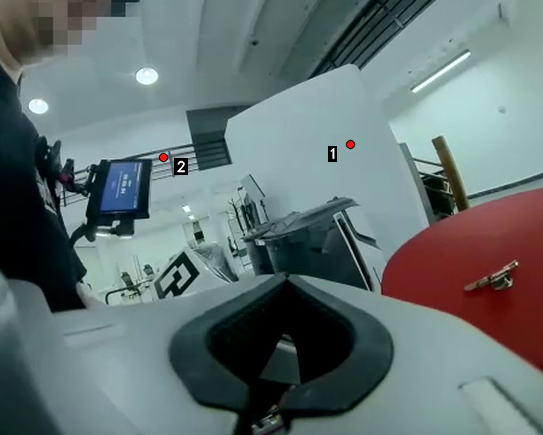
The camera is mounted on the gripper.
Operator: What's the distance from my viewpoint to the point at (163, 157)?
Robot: 4.19 meters
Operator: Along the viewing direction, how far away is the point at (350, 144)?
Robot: 1.30 meters
